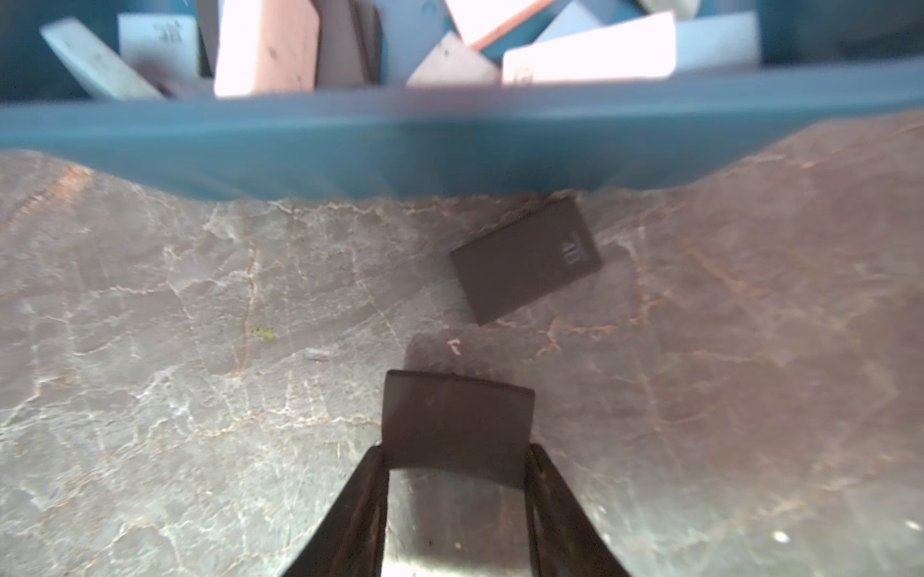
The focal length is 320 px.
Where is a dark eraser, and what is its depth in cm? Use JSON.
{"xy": [540, 253], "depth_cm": 10.3}
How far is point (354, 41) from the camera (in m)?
0.101
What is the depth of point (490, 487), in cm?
10.5
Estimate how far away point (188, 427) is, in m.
0.114
